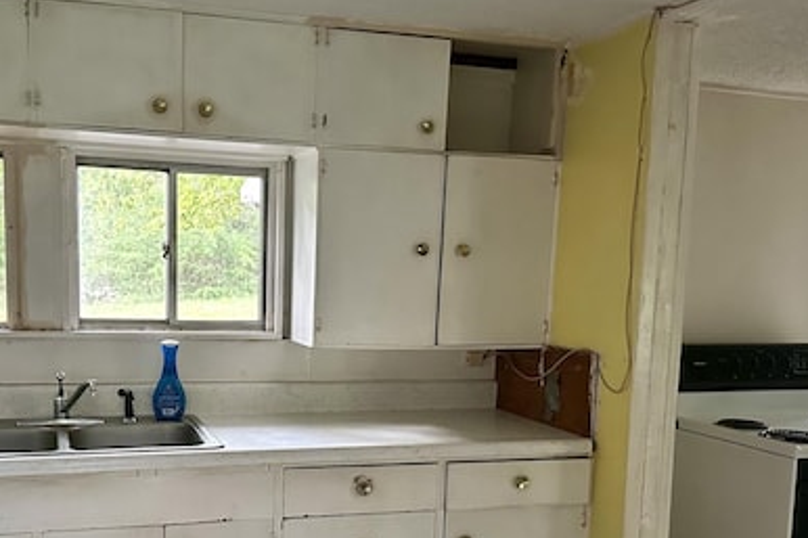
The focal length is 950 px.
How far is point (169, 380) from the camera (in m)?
2.961
